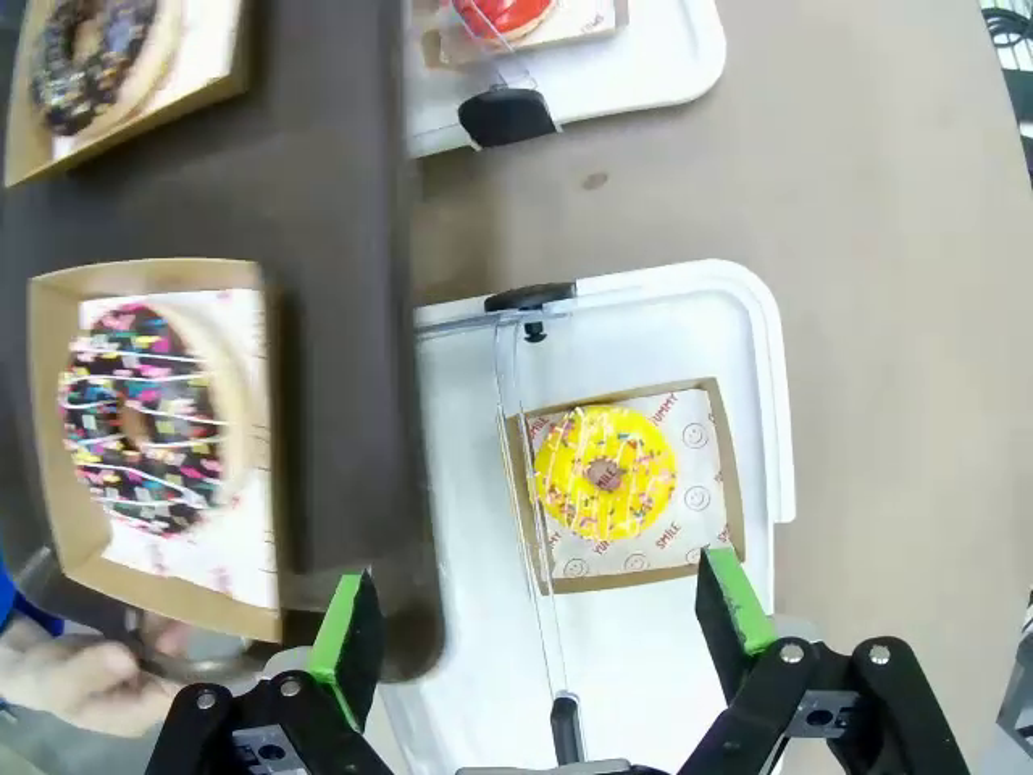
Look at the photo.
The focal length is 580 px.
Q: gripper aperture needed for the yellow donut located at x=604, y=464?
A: 9.0 cm.
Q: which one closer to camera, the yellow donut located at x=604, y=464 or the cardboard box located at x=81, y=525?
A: The cardboard box.
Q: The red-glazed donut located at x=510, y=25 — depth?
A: 34.1 cm.
